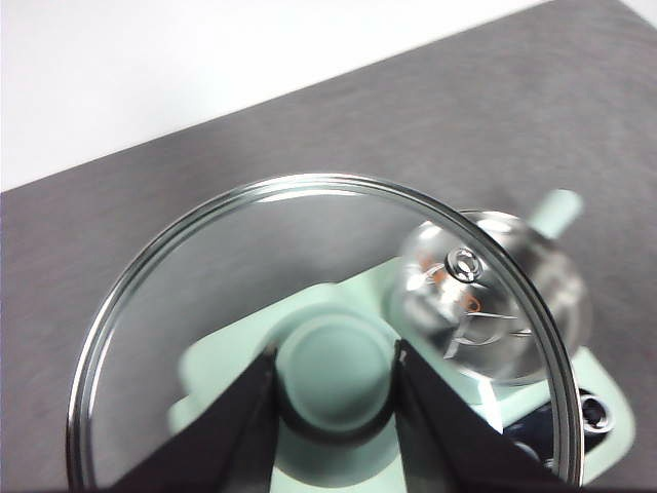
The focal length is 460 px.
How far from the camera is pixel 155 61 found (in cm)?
53.0

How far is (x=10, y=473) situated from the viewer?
423 millimetres

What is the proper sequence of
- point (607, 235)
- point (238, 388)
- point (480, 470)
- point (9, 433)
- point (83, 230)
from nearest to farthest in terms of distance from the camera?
point (480, 470)
point (238, 388)
point (9, 433)
point (83, 230)
point (607, 235)

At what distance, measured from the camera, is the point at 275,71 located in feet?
2.081

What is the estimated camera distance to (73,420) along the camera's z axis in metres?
0.139

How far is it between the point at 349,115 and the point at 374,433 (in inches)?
23.82

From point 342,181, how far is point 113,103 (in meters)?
0.478

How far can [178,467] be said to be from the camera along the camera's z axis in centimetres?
7.2

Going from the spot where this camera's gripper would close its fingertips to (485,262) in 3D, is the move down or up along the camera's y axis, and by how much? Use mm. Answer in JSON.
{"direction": "up", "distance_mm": 24}

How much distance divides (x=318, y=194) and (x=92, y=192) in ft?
1.634

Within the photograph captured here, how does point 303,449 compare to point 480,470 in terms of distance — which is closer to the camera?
point 480,470

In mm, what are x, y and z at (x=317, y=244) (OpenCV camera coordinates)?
(-22, -2, 556)

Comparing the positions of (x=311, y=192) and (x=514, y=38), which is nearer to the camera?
(x=311, y=192)

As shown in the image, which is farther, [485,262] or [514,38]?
[514,38]

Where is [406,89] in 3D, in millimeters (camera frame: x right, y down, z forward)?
(104, -234, 696)

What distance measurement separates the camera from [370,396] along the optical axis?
10.5 centimetres

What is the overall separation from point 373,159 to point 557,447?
0.515m

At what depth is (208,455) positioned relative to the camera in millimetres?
75

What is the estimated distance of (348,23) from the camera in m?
0.632

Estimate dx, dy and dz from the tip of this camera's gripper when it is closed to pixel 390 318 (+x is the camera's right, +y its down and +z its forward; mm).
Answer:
(44, 30, 262)

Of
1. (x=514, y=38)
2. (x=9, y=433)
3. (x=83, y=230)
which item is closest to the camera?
(x=9, y=433)

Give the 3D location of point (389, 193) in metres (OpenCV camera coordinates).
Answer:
(0.020, -0.020, 0.174)

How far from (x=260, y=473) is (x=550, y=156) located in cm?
65.6

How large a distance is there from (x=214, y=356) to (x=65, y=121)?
1.119 ft

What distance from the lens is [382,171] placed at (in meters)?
0.619

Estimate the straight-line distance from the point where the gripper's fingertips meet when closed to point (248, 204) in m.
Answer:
0.073

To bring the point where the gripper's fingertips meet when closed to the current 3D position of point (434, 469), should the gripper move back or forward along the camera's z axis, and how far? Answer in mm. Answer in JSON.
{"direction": "back", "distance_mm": 39}
